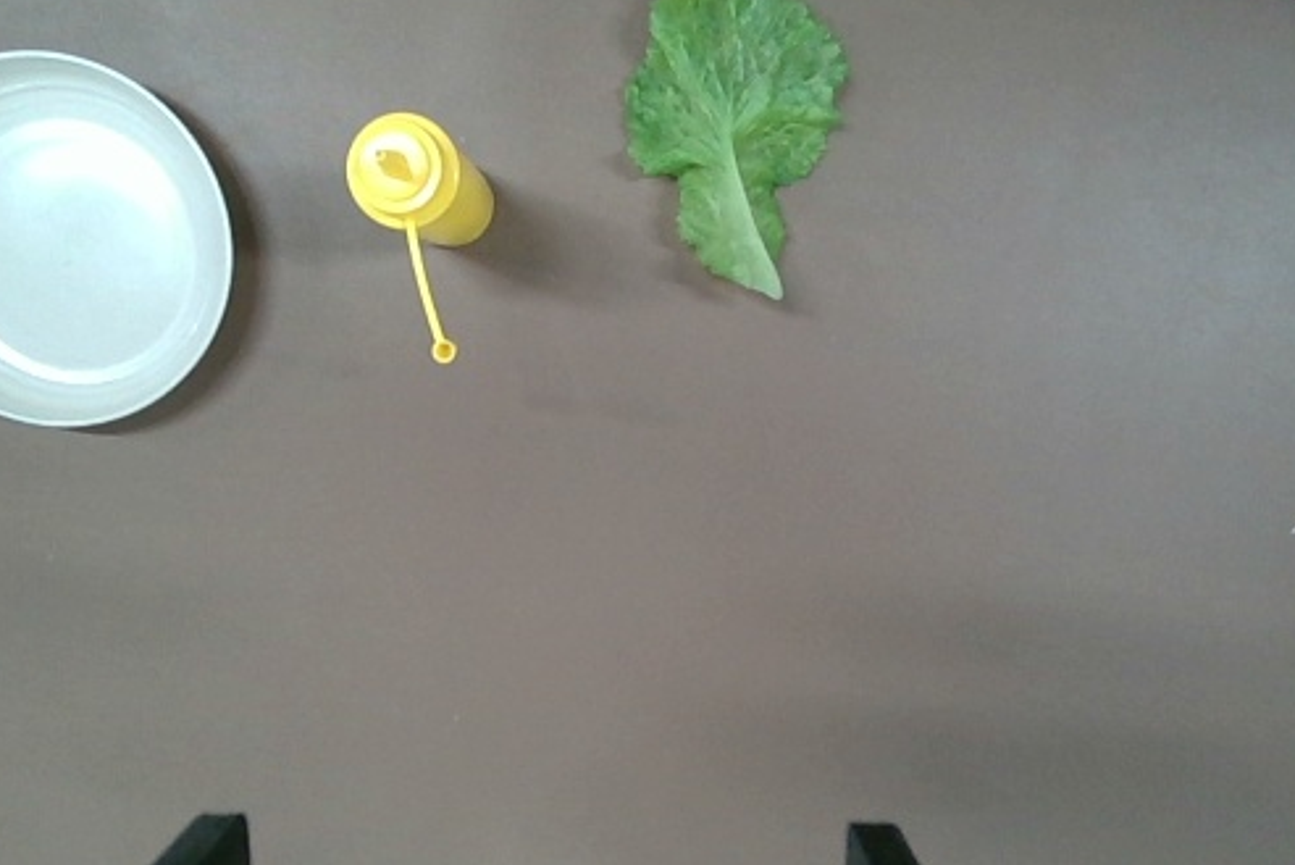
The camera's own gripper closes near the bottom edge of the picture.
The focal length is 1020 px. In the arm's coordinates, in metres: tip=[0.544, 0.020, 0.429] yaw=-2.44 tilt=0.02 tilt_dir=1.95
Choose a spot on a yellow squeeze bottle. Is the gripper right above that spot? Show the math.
Yellow squeeze bottle: pixel (416, 182)
Spot straight below the gripper: (603, 476)
Error right in the picture: about -0.073 m
Error up in the picture: about 0.145 m
Picture right, in the arm's axes = (cos(yaw), sin(yaw)) = (cos(-2.44), sin(-2.44)) = (-0.764, -0.645)
Picture up, in the arm's axes = (-sin(yaw), cos(yaw)) = (0.645, -0.764)
Move = error right * picture right + error up * picture up = -0.073 * (-0.764, -0.645) + 0.145 * (0.645, -0.764) = (0.149, -0.064) m
Target = tip + move = (0.544, 0.020) + (0.149, -0.064) = (0.693, -0.044) m
Length of the move = sqrt(0.149^2 + (-0.064)^2) = 0.162 m
Lined up (within 0.02 m)? 0.162 >= 0.02, so no
